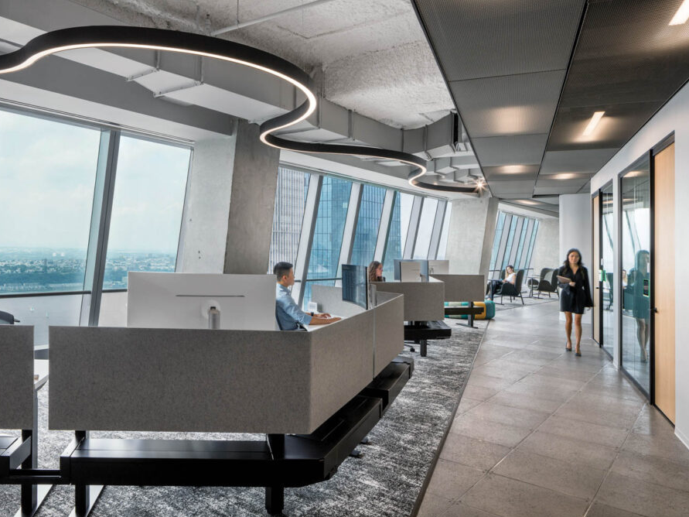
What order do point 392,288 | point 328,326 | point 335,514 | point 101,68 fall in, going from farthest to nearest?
point 392,288 → point 101,68 → point 335,514 → point 328,326

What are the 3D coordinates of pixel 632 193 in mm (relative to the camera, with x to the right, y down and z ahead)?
(3220, -722, 5518)

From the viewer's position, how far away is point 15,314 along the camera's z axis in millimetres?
5658

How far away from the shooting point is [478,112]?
4.56 metres

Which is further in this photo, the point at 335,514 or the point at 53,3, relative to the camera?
the point at 53,3

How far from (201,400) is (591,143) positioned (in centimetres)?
541

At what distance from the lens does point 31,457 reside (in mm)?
2344

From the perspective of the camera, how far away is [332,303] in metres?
5.39

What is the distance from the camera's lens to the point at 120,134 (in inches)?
248

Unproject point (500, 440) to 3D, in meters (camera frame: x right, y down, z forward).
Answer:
(1.19, 1.39, 3.73)

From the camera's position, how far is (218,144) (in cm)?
659

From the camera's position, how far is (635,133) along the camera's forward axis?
5213mm

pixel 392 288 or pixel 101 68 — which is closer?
pixel 101 68

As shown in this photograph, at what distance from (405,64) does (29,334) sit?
4543 millimetres

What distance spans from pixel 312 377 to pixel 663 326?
379 cm

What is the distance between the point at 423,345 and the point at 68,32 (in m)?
5.34

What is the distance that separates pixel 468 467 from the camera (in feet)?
10.6

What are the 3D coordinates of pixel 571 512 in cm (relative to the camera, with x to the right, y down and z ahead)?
(124, 139, 268)

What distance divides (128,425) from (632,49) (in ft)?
11.4

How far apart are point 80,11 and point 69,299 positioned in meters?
3.68

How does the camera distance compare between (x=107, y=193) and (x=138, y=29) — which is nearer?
(x=138, y=29)

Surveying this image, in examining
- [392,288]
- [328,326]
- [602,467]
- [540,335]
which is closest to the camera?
[328,326]

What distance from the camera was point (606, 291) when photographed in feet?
23.2
